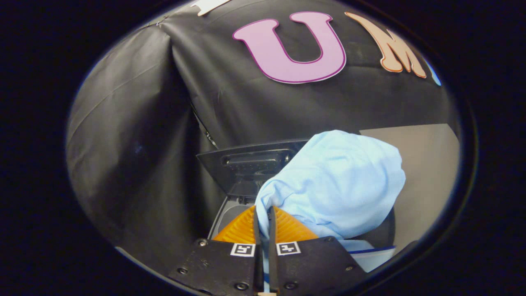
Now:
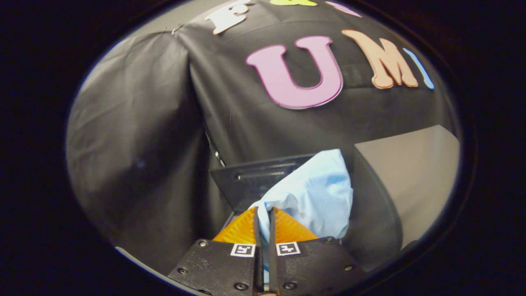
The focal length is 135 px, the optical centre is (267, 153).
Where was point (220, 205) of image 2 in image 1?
[214, 190]
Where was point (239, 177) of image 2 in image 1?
[228, 163]
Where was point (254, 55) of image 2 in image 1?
[241, 30]
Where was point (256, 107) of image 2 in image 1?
[246, 83]
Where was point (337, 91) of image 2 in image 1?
[340, 67]
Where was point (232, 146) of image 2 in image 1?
[222, 127]
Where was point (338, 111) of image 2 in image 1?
[341, 88]
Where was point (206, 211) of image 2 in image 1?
[200, 197]
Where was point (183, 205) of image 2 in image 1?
[176, 194]
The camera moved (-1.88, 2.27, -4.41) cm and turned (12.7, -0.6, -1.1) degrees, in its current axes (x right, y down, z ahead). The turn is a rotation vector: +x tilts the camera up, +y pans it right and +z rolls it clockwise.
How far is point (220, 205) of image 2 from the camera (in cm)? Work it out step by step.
In image 1: (214, 190)
Lens distortion: too large to triangulate
Estimated depth ≈ 48.1 cm
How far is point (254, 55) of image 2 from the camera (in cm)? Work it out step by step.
In image 1: (241, 30)
Lens distortion: too large to triangulate
Estimated depth ≈ 34.5 cm
